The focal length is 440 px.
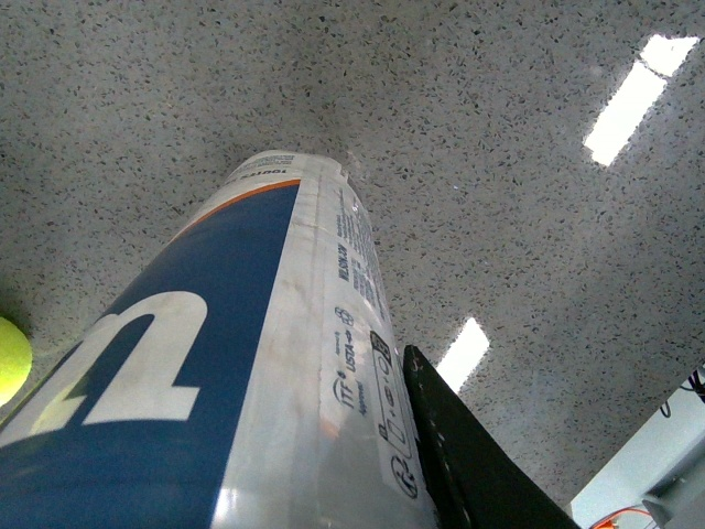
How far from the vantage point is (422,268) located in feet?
0.890

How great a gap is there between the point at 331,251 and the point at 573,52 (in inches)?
7.98

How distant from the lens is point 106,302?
285mm

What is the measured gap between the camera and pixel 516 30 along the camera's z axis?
0.220 metres

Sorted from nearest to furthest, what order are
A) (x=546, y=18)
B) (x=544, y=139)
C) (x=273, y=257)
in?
(x=273, y=257)
(x=546, y=18)
(x=544, y=139)

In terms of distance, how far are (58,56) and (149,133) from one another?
0.186 feet

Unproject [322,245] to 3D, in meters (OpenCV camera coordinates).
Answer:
(-0.007, -0.006, 0.100)

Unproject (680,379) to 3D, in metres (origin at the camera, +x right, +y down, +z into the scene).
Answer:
(0.227, 0.075, 0.301)

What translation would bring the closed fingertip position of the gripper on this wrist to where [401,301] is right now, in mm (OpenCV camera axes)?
(22, -2, 179)

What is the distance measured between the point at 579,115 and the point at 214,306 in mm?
236

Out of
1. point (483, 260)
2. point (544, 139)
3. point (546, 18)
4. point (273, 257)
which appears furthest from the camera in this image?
point (483, 260)

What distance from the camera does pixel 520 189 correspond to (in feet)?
0.825

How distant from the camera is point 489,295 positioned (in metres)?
0.278

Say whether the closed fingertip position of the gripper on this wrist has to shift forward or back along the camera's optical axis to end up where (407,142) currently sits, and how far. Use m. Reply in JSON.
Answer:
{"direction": "forward", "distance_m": 0.141}

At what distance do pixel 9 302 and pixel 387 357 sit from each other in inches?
12.14

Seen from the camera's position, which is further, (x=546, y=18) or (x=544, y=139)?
(x=544, y=139)

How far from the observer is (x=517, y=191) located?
25.2cm

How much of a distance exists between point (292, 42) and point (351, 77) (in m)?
0.035

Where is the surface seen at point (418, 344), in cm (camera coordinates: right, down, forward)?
(4.4, 4.9, 29.3)

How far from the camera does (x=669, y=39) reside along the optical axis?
8.71 inches

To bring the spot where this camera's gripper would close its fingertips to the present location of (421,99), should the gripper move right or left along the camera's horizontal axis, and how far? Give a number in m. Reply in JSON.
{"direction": "right", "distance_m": 0.028}

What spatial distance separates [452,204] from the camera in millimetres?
255

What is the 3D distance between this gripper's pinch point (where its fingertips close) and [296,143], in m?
0.173

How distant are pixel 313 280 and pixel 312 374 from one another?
0.077 feet

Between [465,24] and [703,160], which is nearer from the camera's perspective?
[465,24]

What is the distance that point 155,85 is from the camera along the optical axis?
233 mm

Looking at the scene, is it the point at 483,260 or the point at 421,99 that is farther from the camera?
the point at 483,260
